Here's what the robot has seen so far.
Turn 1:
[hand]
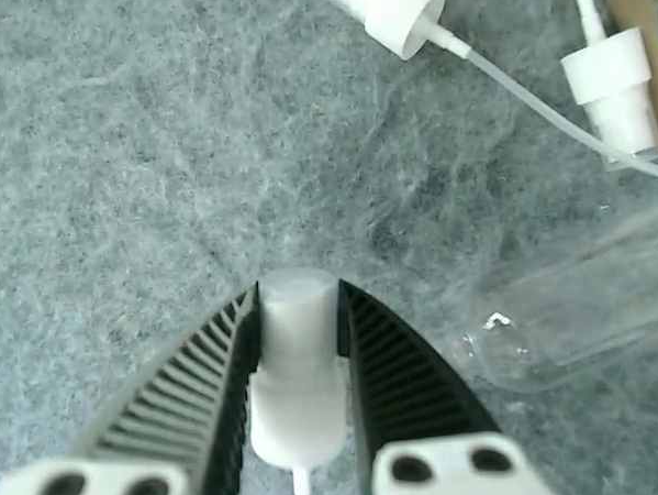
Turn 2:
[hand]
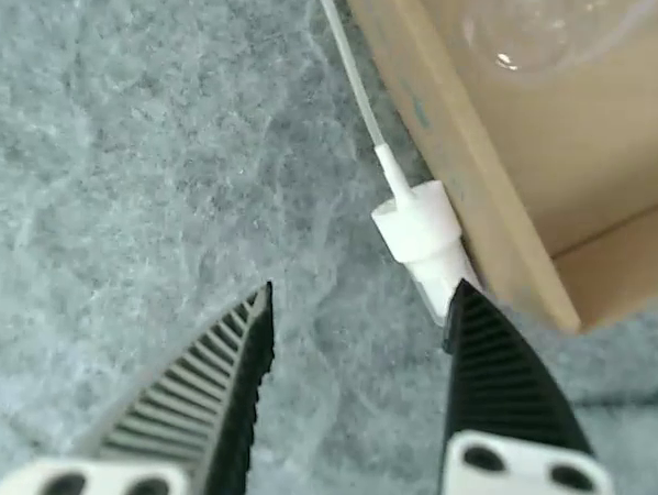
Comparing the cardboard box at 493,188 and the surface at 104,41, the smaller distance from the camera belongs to the cardboard box at 493,188.
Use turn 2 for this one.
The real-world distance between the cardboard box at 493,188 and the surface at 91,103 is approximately 11.5 cm.
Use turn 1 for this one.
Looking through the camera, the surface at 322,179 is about 16.5 cm away.
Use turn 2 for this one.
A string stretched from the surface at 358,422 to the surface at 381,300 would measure 4.0 cm.
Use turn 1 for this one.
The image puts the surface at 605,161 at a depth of 16.4 cm.
